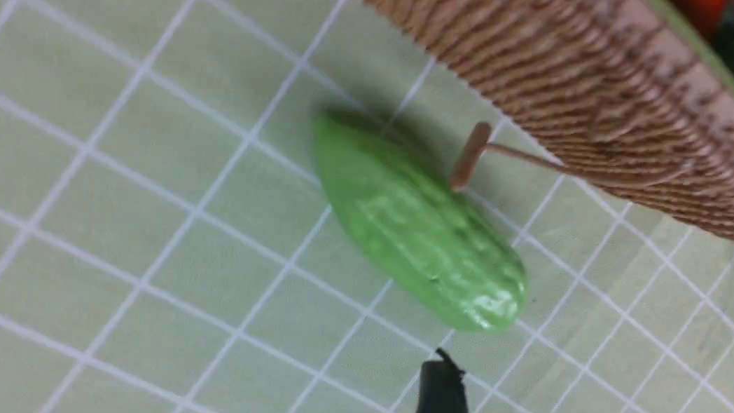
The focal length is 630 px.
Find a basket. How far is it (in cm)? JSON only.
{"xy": [585, 59], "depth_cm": 18.2}
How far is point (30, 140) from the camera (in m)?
0.228
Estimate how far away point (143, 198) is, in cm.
24.7
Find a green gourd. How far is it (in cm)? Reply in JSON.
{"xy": [411, 224], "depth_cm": 23.9}
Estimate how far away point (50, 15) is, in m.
0.222
